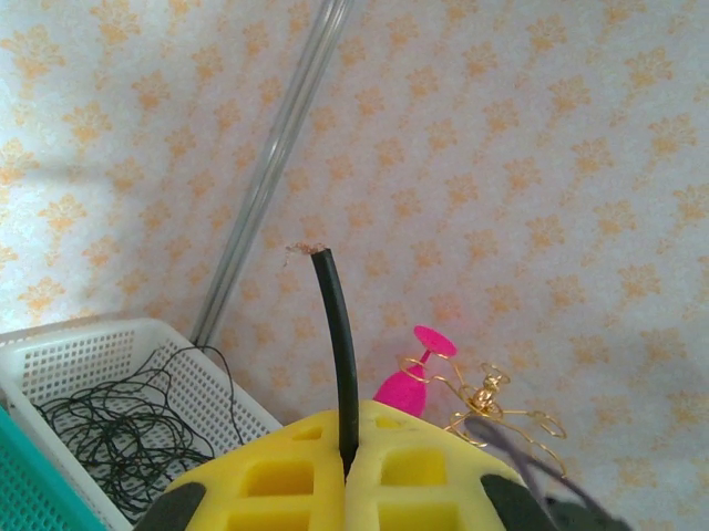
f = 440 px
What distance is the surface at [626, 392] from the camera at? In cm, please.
63.0 cm
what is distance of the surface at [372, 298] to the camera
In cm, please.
78.4 cm
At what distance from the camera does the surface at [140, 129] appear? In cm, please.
58.2 cm
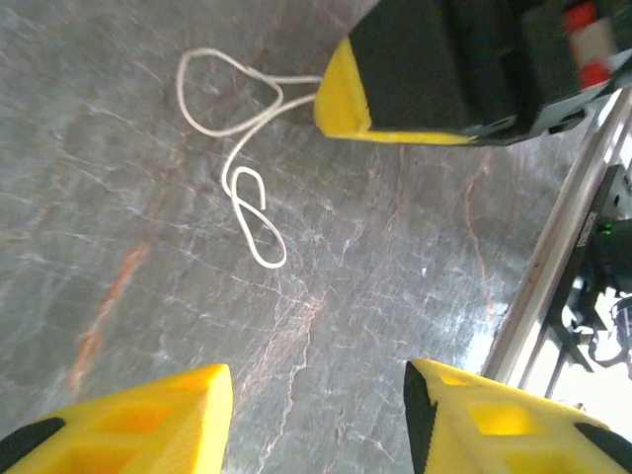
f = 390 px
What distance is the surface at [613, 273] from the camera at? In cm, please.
30.5 cm
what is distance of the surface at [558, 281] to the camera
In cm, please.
30.2 cm
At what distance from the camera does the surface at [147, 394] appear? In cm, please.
7.4 cm
